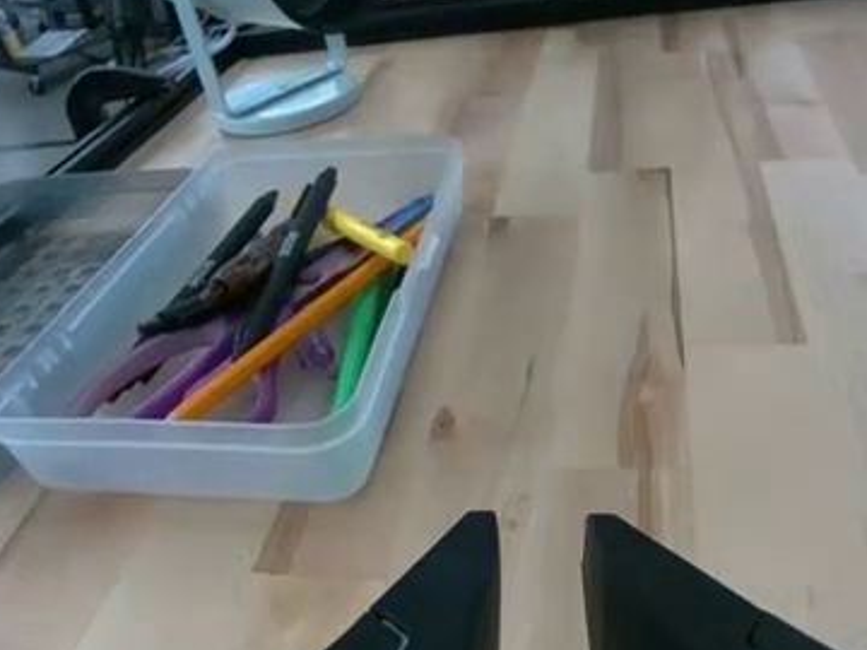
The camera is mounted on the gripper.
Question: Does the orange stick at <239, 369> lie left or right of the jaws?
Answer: left

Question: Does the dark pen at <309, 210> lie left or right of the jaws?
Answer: left

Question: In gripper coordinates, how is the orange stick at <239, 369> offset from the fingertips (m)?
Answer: left 0.095 metres, down 0.029 metres, forward 0.178 metres

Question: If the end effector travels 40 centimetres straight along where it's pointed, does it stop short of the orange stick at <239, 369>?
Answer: no

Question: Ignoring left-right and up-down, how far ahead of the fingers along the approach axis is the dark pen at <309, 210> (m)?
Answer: 0.255 metres

